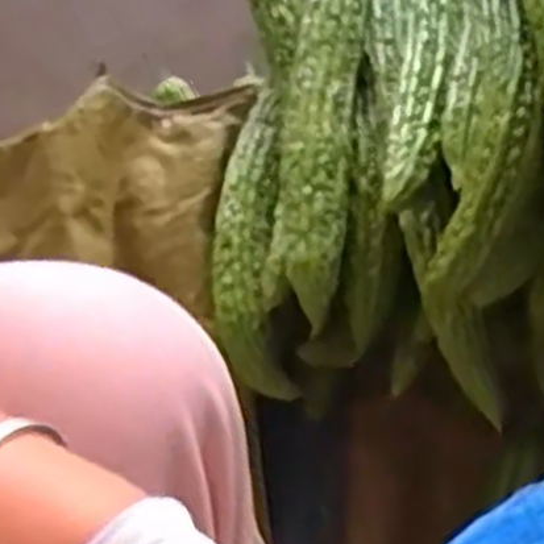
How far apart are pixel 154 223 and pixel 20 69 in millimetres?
279

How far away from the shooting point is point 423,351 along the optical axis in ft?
2.325

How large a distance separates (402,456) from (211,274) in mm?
186

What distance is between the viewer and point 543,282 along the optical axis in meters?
0.613

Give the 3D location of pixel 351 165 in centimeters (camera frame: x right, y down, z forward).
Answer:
(5.3, -7.1, 69.6)

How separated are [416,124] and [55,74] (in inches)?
17.95

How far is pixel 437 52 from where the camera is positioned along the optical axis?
2.159ft

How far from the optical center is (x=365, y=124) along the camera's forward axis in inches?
28.57

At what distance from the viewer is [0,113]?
3.182 feet

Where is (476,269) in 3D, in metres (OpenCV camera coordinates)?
(0.108, -0.001, 0.550)

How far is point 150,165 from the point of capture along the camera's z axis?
32.18 inches

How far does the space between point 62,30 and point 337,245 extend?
0.437 meters

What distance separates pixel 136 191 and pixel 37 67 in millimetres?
234

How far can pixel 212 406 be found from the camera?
0.361 metres

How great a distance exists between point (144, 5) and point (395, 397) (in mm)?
465

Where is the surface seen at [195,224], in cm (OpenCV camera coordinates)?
(-5.3, -3.4, 76.0)

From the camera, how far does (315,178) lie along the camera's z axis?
67.9 centimetres

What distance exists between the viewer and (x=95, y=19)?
98.4 centimetres
